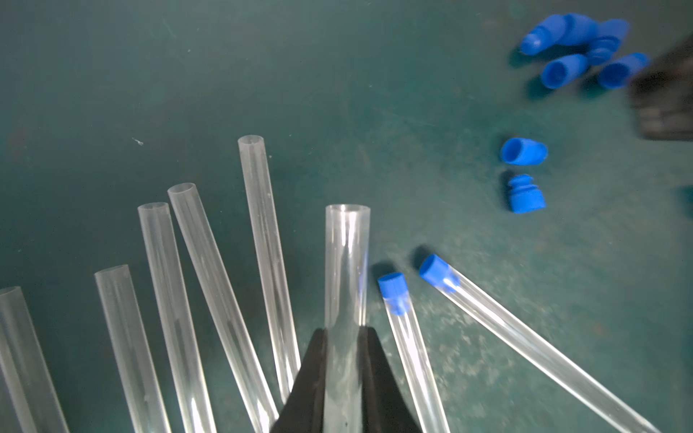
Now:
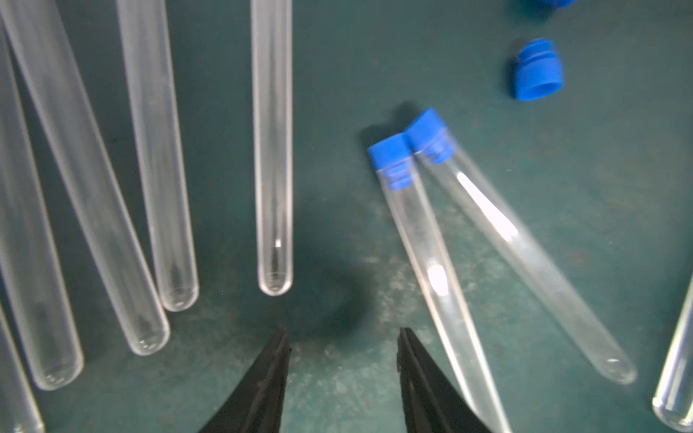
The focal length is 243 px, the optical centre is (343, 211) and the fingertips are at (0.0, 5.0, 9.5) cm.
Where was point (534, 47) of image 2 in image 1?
[520, 181]
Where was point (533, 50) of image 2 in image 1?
[520, 183]
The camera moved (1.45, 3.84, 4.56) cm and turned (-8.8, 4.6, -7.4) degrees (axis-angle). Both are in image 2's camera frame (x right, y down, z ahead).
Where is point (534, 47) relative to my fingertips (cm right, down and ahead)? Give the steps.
Same point in image 1: (520, 181)
Lens distortion: small
Without the rotation = (520, 181) rotated by (8.8, -4.6, 7.4) degrees = (500, 166)
Disparity in y = 166 − 47 = 119 px
Pixels from centre = 166 − 211 = -45 px
Depth = (focal length × move down − pixels from centre × move ahead) / disparity = (243 × 3.84 − (-45) × 4.56) / 119 = (933.12 − (-205.2)) / 119 = 1138.32 / 119 = 9.6 cm
Right of the camera ≈ 7.6 cm
Down from the camera ≈ -6.1 cm
Offset = (right, down, depth) − fingertips = (7.6, -6.1, 9.6) − (0.0, 5.0, 9.5) = (7.6, -11.1, 0.1) cm
Between the fingers? no
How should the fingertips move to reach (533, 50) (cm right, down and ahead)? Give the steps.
Same point in image 1: (520, 183)
Lens distortion: small
Without the rotation = (520, 183) rotated by (8.8, -4.6, 7.4) degrees = (500, 168)
Disparity in y = 168 − 50 = 118 px
Pixels from centre = 168 − 211 = -43 px
Depth = (focal length × move down − pixels from centre × move ahead) / disparity = (243 × 3.84 − (-43) × 4.56) / 118 = (933.12 − (-196.08)) / 118 = 1129.2 / 118 = 9.6 cm
Right of the camera ≈ 7.5 cm
Down from the camera ≈ -6.0 cm
Offset = (right, down, depth) − fingertips = (7.5, -6.0, 9.6) − (0.0, 5.0, 9.5) = (7.5, -11.0, 0.1) cm
Between the fingers? no
